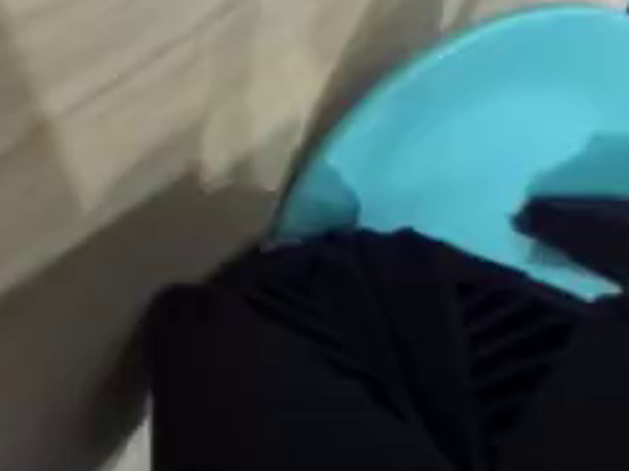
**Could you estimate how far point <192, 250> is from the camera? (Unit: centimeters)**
16.1 cm

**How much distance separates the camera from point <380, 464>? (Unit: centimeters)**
14.0 cm

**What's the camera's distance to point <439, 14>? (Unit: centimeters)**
25.8 cm

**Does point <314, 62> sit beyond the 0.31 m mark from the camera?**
Nope

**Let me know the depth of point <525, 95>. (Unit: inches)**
8.3 in

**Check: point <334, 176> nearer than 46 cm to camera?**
Yep

